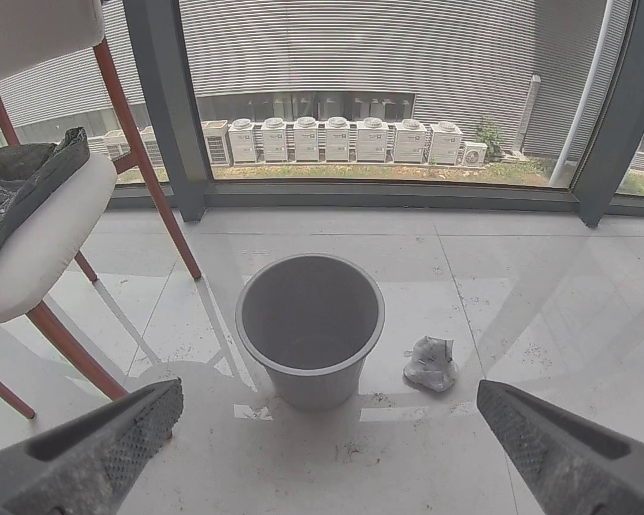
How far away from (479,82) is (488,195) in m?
0.372

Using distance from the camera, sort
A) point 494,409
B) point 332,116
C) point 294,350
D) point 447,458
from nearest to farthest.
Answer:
point 494,409, point 447,458, point 294,350, point 332,116

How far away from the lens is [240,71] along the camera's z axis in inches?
30.83

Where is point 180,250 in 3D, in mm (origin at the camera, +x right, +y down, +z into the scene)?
(-343, -14, 722)

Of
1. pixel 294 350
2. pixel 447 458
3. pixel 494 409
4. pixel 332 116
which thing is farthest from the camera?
pixel 332 116

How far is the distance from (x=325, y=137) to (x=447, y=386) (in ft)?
2.463

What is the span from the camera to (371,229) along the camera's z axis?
927mm

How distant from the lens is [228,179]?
1.026m

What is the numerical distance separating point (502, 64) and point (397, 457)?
102.1cm

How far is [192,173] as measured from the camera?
901 mm

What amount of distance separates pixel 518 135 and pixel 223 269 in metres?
1.007

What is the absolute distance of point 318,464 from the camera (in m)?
0.493

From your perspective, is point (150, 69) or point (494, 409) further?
point (150, 69)

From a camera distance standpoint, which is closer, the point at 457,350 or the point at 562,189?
the point at 457,350

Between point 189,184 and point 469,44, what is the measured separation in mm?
917

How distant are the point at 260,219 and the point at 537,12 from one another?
1.045 metres

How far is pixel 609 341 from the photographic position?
599 mm

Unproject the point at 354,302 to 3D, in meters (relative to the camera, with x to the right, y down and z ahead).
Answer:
(0.056, 0.079, 0.538)

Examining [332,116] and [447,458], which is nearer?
[447,458]

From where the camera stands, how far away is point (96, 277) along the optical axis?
778 mm

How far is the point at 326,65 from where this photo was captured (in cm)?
77.1

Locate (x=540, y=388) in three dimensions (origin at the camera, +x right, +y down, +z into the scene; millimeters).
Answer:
(462, 288, 553)

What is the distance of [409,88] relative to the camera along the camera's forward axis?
2.633ft
